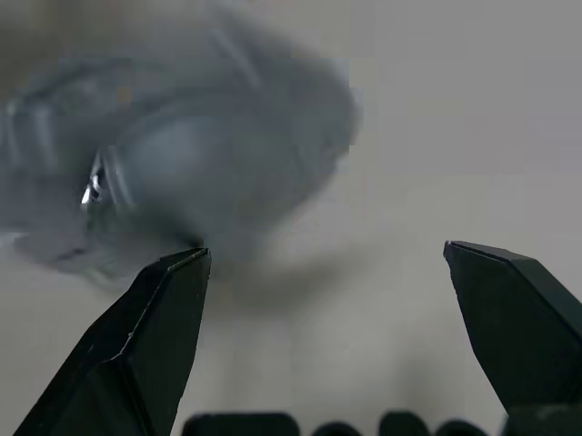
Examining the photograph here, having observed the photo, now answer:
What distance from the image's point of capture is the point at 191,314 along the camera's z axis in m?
0.087

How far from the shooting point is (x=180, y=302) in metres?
0.078

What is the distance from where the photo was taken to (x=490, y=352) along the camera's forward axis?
7.8 cm

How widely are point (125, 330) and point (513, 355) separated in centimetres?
7.4

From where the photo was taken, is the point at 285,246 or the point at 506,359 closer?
the point at 506,359

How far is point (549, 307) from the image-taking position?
64 millimetres

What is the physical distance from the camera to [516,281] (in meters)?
0.072

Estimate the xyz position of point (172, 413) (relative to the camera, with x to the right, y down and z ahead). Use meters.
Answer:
(-0.024, 0.040, 0.072)

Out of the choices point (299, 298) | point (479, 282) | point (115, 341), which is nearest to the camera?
point (115, 341)

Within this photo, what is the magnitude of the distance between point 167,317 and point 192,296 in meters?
0.017

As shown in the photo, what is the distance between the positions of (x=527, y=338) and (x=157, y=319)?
7.0 cm

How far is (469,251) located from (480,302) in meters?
0.013

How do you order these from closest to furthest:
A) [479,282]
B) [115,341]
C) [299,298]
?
1. [115,341]
2. [479,282]
3. [299,298]

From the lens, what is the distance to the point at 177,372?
0.075 meters

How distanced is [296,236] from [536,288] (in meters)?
0.125

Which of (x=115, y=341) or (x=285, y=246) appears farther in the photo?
(x=285, y=246)

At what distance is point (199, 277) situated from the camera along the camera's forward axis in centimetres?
9.5

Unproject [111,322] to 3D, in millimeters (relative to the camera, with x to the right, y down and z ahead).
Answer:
(-32, 18, 63)

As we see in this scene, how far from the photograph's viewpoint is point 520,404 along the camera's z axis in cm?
6.9

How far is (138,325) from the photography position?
6.3 centimetres

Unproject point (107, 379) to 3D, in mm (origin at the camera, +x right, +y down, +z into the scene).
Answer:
(-29, 26, 57)

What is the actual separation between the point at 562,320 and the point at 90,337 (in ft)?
0.267

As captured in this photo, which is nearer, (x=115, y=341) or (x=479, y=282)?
(x=115, y=341)
